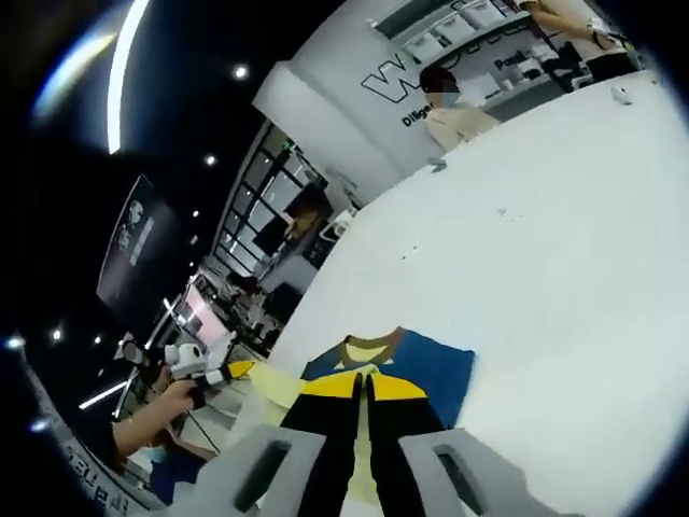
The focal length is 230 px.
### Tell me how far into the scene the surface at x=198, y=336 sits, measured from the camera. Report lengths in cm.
~81.7 cm.

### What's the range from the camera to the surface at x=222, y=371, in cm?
~34.3 cm.

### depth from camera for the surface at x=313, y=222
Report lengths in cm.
~247.0 cm.

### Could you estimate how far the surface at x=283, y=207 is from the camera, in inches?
~162.9 in.

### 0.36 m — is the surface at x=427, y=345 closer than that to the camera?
Yes.

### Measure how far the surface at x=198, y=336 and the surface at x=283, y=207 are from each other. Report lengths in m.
~3.701 m.

